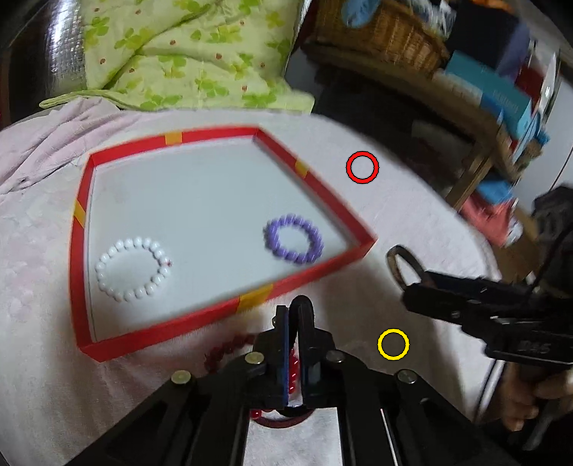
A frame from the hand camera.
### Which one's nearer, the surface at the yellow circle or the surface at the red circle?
surface at the yellow circle

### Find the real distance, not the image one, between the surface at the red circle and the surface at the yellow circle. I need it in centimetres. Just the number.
35

